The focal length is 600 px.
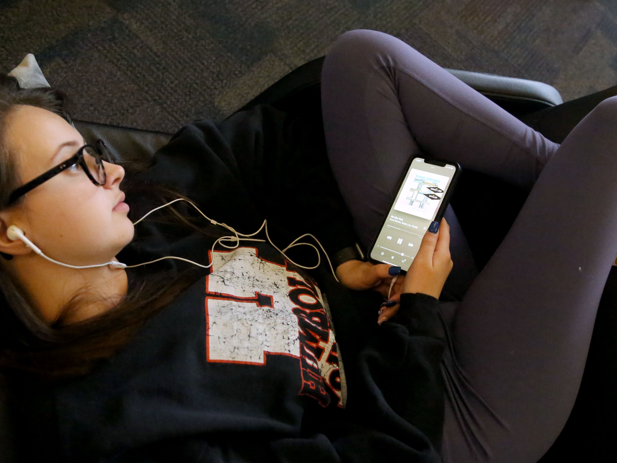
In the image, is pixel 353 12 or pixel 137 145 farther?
pixel 353 12

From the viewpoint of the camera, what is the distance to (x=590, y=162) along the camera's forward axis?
877mm

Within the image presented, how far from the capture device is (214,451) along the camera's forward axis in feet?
2.60

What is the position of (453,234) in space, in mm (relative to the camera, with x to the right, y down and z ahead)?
(265, 5, 1071)

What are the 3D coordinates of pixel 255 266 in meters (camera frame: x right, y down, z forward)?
(-0.08, 0.06, 0.98)

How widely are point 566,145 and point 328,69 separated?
0.44 m

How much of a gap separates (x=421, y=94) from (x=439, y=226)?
24 cm

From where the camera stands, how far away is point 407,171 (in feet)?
3.45

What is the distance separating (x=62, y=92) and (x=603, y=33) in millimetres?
1625

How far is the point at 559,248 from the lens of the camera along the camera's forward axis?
33.9 inches

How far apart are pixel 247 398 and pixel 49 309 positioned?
30 cm

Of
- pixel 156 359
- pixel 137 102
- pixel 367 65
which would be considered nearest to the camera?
pixel 156 359

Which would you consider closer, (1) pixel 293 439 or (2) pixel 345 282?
(1) pixel 293 439

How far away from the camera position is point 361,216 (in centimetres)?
108

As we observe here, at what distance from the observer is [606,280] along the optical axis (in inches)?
37.1

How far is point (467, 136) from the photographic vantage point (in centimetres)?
103

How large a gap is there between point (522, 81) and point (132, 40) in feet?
3.44

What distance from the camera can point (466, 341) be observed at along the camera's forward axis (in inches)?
37.2

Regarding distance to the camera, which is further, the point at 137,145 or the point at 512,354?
the point at 137,145

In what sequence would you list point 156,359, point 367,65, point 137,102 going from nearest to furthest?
point 156,359
point 367,65
point 137,102

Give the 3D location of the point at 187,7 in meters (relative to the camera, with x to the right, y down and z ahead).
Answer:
(-0.34, -0.63, 1.70)

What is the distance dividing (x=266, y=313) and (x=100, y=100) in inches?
36.5

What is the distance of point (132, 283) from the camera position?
93 cm
